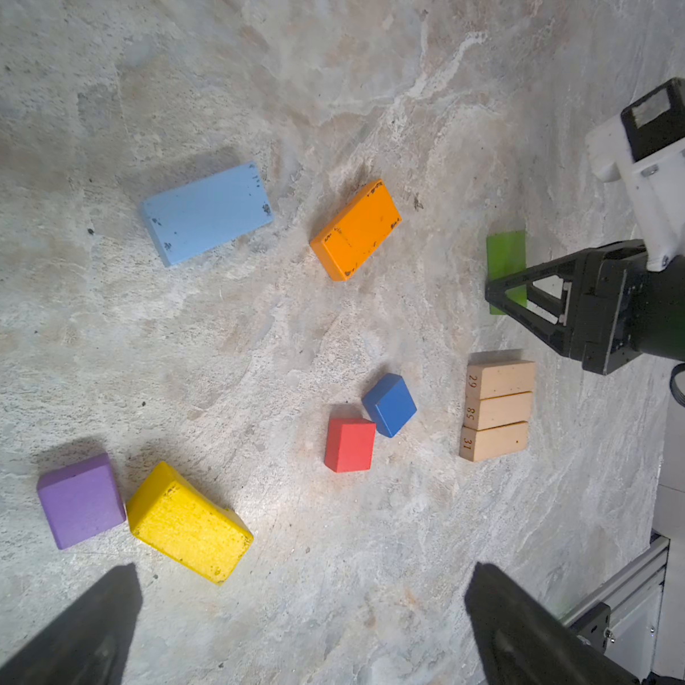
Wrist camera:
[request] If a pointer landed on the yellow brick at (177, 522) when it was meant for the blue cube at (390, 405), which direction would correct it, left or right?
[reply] right
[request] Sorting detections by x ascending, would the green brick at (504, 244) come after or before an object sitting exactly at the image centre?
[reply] after
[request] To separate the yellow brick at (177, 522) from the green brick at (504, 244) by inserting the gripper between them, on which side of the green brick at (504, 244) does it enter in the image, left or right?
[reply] left
